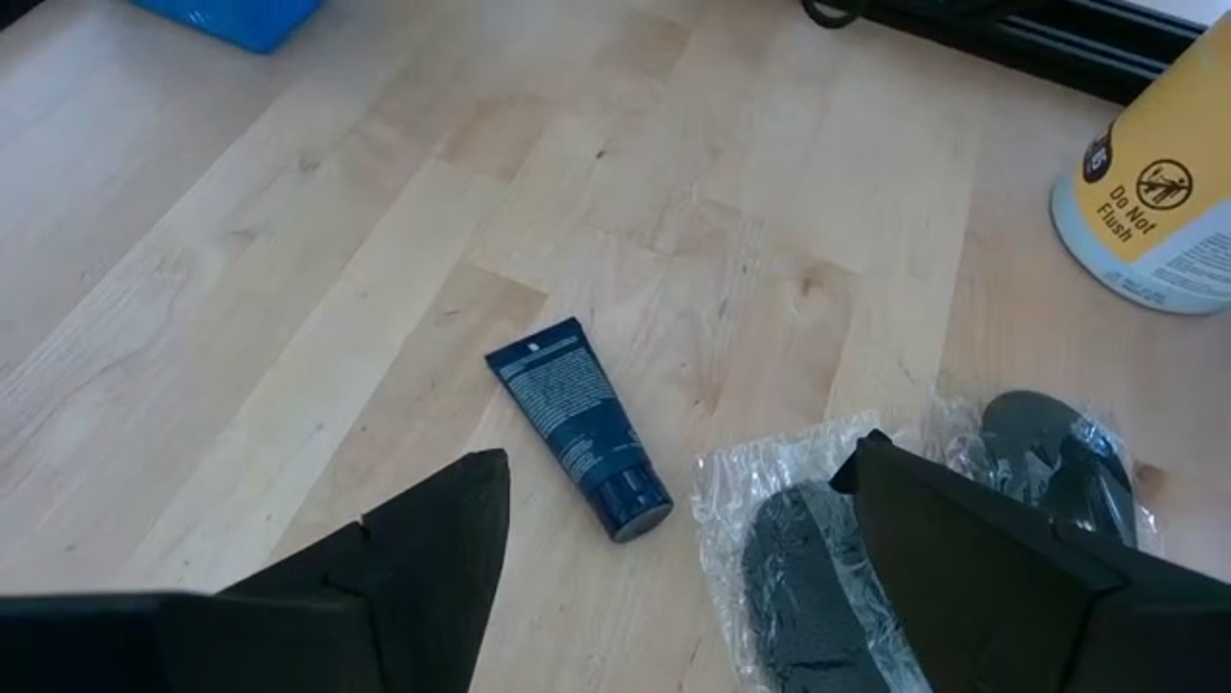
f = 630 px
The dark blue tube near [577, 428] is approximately 3.3 cm in width.
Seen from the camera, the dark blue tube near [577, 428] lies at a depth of 25.1 cm.
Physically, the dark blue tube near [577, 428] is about 9.9 cm in length.
